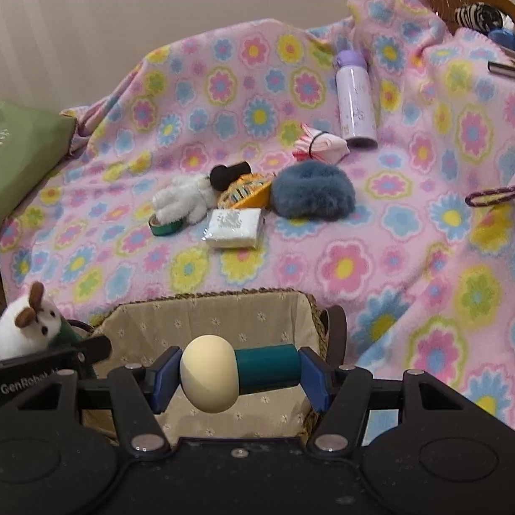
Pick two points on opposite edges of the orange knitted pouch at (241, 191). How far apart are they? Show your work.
True size ≈ 5.9 cm
Endpoints: (223, 192), (269, 190)
Apparent size = sqrt((269 - 223)^2 + (192 - 190)^2) = 46 px
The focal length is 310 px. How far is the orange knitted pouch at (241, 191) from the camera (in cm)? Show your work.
Depth = focal length * true size / apparent size = 310 * 5.9 / 46 = 39.8 cm
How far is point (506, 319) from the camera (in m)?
0.208
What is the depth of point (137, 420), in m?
0.063
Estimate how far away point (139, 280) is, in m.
0.373
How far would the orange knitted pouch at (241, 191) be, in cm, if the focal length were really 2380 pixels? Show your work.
Depth = focal length * true size / apparent size = 2380 * 5.9 / 46 = 305.3 cm
